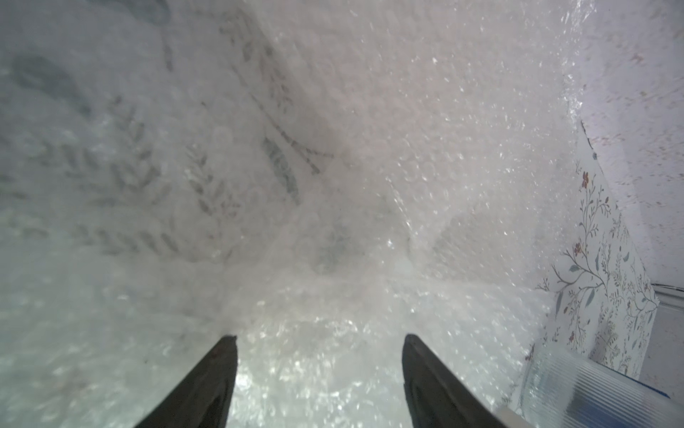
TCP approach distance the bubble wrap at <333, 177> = 4.9 cm
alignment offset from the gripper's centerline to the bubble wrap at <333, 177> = right 0.3 cm, then up 4.9 cm
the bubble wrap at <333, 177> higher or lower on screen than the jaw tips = higher
